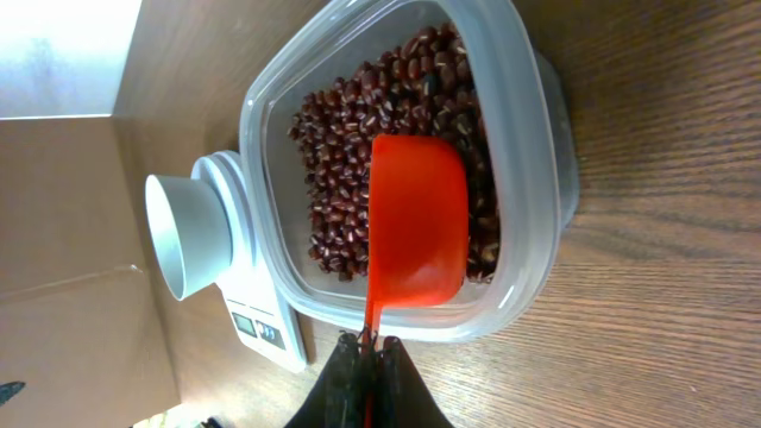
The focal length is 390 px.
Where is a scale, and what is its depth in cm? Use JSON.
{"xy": [263, 315], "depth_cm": 38.2}
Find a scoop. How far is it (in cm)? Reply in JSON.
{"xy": [419, 186], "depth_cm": 10.7}
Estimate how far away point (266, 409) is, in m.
0.497
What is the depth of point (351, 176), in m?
0.178
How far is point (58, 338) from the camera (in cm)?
92.6
